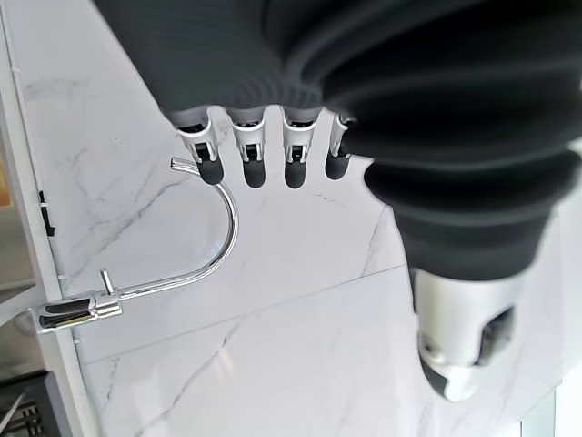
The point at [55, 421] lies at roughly 368 millimetres from the camera.
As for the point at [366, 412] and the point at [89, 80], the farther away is the point at [366, 412].
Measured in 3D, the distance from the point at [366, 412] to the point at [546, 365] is 1054 millimetres.
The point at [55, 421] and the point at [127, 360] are 181 millimetres apart.
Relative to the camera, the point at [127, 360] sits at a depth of 548 millimetres.
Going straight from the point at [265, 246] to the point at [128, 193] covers 292 millimetres.
